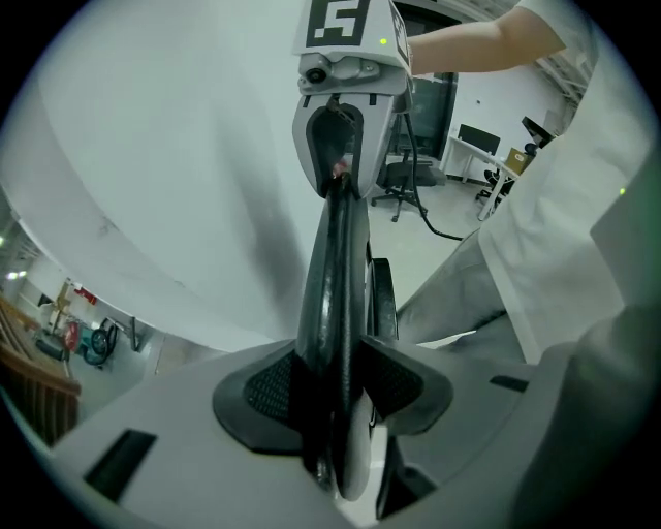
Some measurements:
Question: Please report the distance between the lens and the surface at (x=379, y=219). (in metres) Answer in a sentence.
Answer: The surface at (x=379, y=219) lies at roughly 1.605 m from the camera.

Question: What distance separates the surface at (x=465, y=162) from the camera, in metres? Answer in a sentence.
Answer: The estimated depth of the surface at (x=465, y=162) from the camera is 1.920 m.

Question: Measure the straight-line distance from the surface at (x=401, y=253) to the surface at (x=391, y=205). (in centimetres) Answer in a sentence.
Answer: The segment joining the surface at (x=401, y=253) and the surface at (x=391, y=205) has a length of 72.1 cm.

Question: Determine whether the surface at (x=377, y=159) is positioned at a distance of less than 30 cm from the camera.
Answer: yes

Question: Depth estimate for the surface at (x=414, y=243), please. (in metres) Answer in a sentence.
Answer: The surface at (x=414, y=243) lies at roughly 1.388 m from the camera.

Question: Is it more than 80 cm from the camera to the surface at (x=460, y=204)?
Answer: yes

